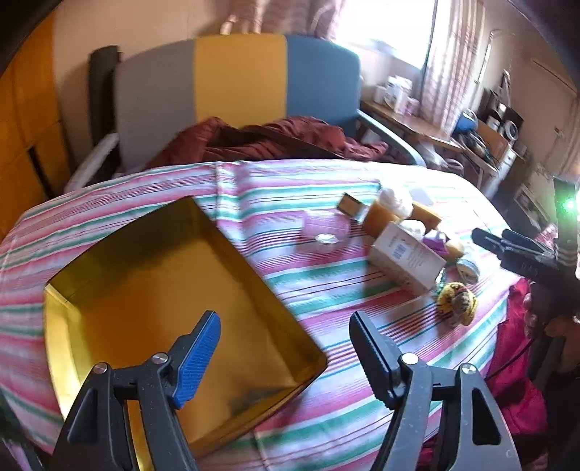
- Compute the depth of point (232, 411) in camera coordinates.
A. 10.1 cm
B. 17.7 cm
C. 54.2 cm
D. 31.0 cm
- B
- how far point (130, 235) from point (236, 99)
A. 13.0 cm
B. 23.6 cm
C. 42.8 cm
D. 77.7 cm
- D
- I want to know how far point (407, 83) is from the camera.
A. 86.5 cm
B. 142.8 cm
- A
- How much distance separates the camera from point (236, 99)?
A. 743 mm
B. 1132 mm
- A
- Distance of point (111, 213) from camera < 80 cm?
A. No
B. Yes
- B
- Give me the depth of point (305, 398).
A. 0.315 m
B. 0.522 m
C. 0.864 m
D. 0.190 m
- D
